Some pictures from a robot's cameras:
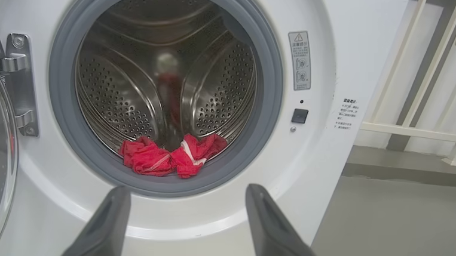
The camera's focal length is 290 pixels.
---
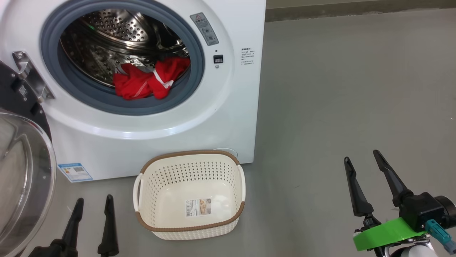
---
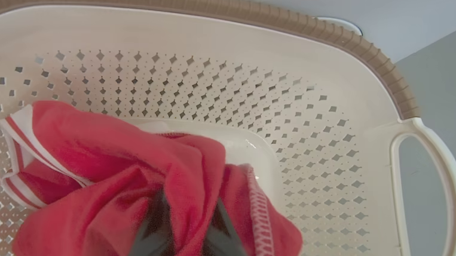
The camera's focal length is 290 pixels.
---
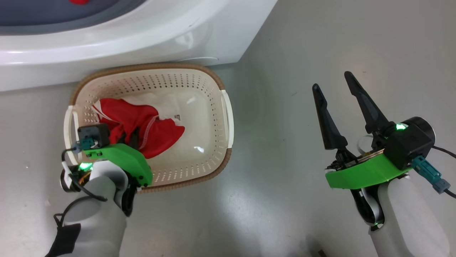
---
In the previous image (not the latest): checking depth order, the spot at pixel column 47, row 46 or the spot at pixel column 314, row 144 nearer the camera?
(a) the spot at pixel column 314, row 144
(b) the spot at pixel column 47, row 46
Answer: b
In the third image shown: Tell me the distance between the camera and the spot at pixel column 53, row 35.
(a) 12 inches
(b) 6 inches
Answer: b
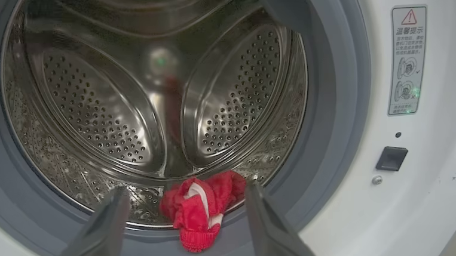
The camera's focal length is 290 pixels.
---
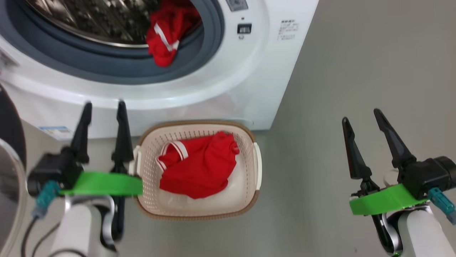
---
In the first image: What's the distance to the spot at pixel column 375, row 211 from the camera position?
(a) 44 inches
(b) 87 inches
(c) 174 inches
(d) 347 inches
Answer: a
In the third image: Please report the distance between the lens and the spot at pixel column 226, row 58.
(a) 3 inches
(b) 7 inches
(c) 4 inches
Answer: b
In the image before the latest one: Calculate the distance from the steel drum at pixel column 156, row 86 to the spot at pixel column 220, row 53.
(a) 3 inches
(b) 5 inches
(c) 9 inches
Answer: b
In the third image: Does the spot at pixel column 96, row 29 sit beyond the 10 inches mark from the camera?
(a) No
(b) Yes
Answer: a
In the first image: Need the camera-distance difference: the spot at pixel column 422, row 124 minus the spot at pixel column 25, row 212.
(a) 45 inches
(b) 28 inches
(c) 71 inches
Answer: a
